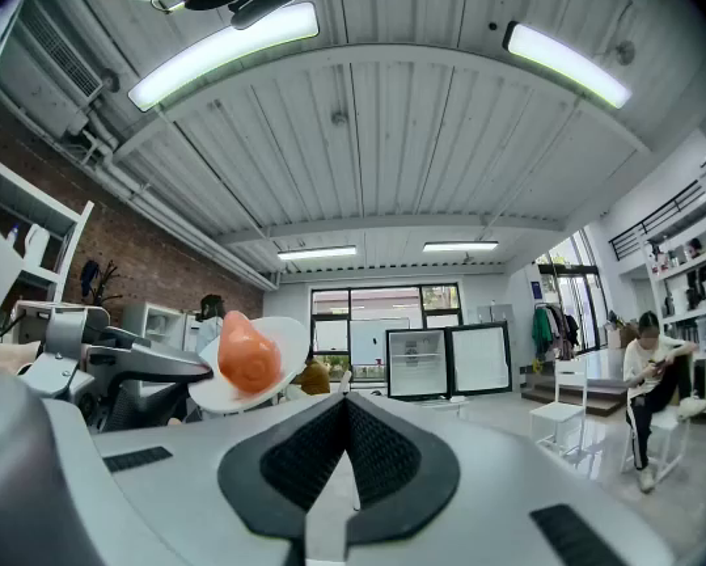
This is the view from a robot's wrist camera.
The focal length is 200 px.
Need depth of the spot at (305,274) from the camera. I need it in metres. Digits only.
4.50
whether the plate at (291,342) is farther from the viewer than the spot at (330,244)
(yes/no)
no
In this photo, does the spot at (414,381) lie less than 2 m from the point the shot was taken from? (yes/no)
yes
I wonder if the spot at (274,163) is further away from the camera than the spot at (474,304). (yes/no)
no
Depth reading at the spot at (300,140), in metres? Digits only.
1.57
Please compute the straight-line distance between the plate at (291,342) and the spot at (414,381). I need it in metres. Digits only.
1.45
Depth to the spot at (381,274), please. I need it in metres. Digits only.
4.37
